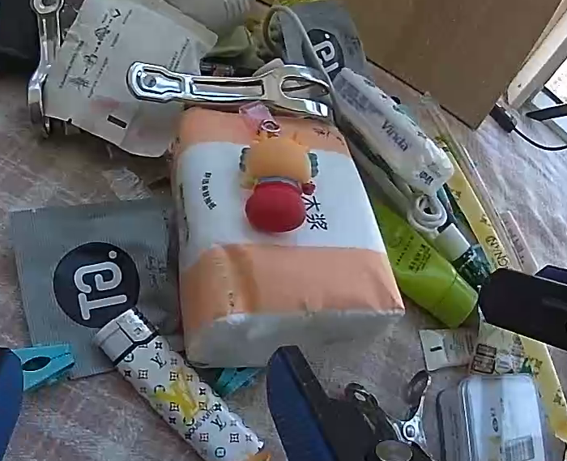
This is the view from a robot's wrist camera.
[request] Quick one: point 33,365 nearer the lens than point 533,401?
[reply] Yep.
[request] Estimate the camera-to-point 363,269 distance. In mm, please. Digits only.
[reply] 196
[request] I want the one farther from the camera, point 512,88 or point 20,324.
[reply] point 512,88
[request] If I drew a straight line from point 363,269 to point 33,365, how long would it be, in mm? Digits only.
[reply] 132
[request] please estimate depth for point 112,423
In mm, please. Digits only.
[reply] 176
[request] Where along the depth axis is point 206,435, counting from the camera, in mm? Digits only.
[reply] 181
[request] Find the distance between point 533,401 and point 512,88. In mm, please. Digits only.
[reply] 379
